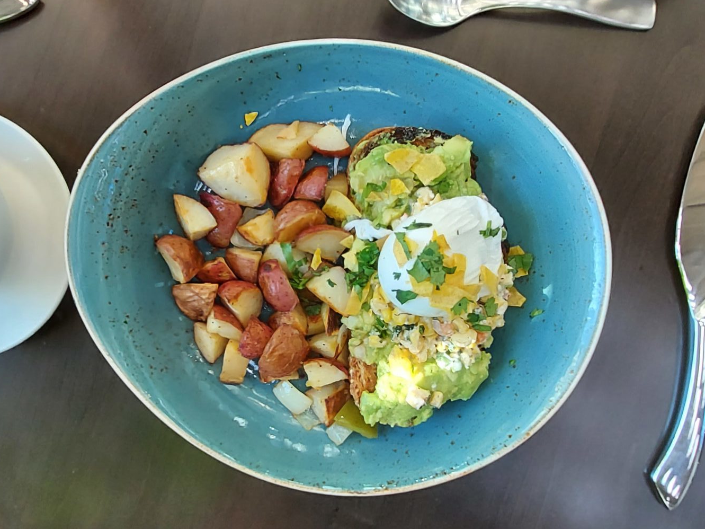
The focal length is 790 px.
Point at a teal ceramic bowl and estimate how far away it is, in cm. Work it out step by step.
Location: (368, 101)
Edges: (68, 227), (605, 288)
Size in pixels = √((605 - 68)² + (288 - 227)²) = 540 px
True size ≈ 28.5 cm
Depth = focal length × true size / size in pixels = 790 × 28.5 / 540 = 41.7 cm
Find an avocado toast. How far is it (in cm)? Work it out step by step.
Location: (424, 273)
Edges: (419, 423), (424, 130)
Size in pixels = √((424 - 419)² + (423 - 130)²) = 293 px
True size ≈ 15.3 cm
Depth = focal length × true size / size in pixels = 790 × 15.3 / 293 = 41.3 cm
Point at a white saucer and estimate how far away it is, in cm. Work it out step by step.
Location: (24, 246)
Edges: (0, 352), (5, 118)
Size in pixels = √((5 - 0)² + (352 - 118)²) = 234 px
True size ≈ 12.8 cm
Depth = focal length × true size / size in pixels = 790 × 12.8 / 234 = 43.2 cm
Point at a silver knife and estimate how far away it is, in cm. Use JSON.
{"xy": [699, 300], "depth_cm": 44.0}
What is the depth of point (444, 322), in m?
0.417
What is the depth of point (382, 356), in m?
0.420
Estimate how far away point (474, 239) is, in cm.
39.7
